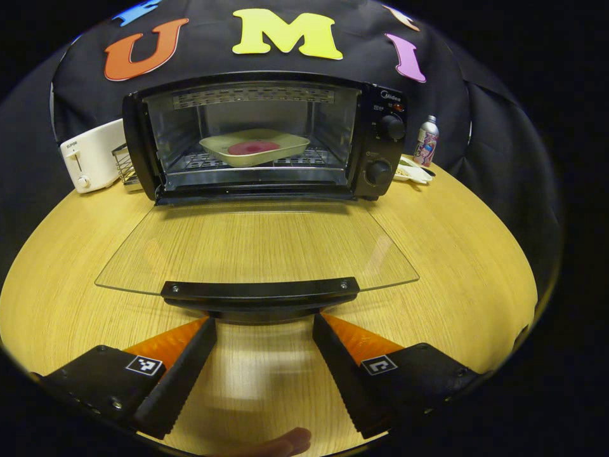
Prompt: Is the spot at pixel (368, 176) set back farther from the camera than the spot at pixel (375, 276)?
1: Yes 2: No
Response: 1

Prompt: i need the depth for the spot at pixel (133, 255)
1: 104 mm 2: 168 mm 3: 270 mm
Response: 2

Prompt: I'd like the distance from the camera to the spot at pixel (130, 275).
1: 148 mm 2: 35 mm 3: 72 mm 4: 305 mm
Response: 1

